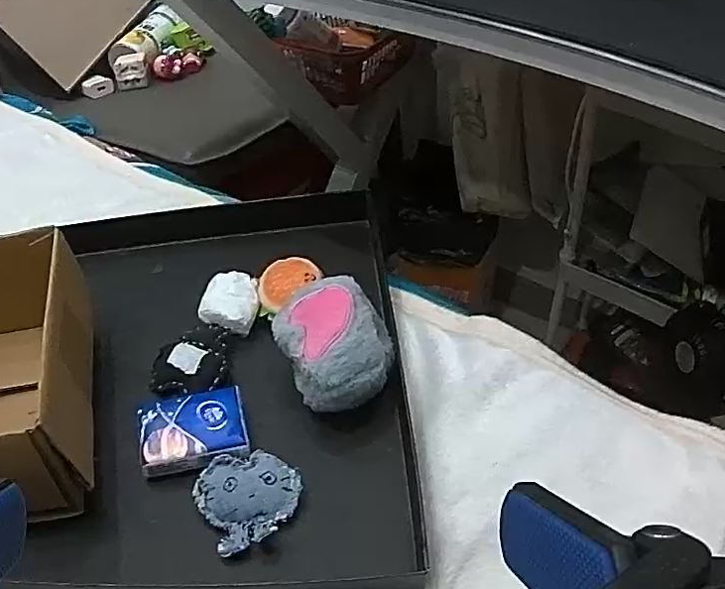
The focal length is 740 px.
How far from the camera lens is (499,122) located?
0.830 m

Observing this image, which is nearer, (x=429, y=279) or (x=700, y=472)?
(x=700, y=472)

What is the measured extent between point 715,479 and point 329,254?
0.356 m

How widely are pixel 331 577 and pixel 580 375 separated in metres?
0.226

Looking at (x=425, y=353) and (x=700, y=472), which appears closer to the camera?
(x=700, y=472)

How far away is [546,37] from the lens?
1.409 ft

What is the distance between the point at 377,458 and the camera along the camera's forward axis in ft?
1.566

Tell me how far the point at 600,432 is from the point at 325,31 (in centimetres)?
57.7

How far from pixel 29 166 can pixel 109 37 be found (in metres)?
0.344

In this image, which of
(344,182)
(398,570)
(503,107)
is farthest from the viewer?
(344,182)

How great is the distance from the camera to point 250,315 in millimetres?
550

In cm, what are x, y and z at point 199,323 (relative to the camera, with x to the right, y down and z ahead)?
(-12.7, 2.3, 56.9)

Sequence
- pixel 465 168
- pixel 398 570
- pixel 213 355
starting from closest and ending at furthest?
pixel 398 570 < pixel 213 355 < pixel 465 168

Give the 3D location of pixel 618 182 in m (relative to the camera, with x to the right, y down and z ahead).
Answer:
(0.331, -0.142, 0.905)

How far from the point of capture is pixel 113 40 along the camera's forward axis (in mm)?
1020

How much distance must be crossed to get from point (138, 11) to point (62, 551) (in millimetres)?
893

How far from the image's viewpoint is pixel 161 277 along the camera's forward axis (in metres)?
0.613

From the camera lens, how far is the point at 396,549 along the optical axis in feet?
1.406

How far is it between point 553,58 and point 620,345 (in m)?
0.663

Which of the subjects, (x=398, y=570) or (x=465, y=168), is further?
(x=465, y=168)

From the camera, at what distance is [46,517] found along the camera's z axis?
0.432m

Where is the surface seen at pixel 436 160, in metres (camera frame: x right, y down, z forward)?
(0.114, -0.200, 1.094)

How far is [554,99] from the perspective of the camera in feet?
2.624
